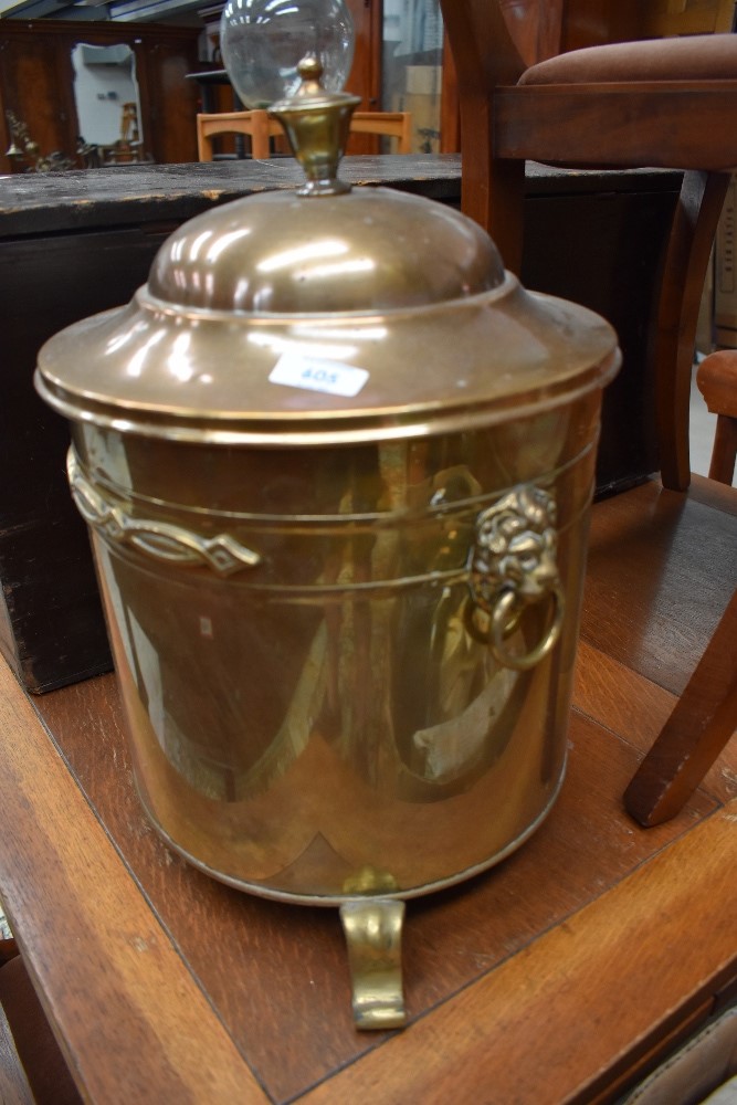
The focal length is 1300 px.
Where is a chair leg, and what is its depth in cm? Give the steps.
Location: (684, 316)
Opposite edges: (664, 484), (699, 172)
Size in pixels = √((699 - 664)² + (484 - 172)²) = 314 px
Real size ≈ 34.3 cm
Distance from the camera = focal length × real size / size in pixels = 1300 × 34.3 / 314 = 142.0 cm
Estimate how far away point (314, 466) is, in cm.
70.2
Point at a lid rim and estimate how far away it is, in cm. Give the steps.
Location: (322, 422)
Opposite edges: (61, 413), (613, 374)
Size in pixels = √((613 - 61)² + (413 - 374)²) = 553 px
Real size ≈ 29.5 cm
Distance from the camera = focal length × real size / size in pixels = 1300 × 29.5 / 553 = 69.3 cm
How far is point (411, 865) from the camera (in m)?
0.823
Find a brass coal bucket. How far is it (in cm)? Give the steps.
Location: (341, 545)
Opposite edges: (308, 187), (375, 1022)
Size in pixels = √((375 - 308)² + (1022 - 187)²) = 838 px
Real size ≈ 48.4 cm
Distance from the camera = focal length × real size / size in pixels = 1300 × 48.4 / 838 = 75.1 cm
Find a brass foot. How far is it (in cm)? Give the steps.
Location: (376, 961)
Opposite edges: (370, 898), (380, 1029)
Size in pixels = √((380 - 370)² + (1029 - 898)²) = 131 px
Real size ≈ 8.1 cm
Distance from the camera = focal length × real size / size in pixels = 1300 × 8.1 / 131 = 80.4 cm
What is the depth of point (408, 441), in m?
0.697
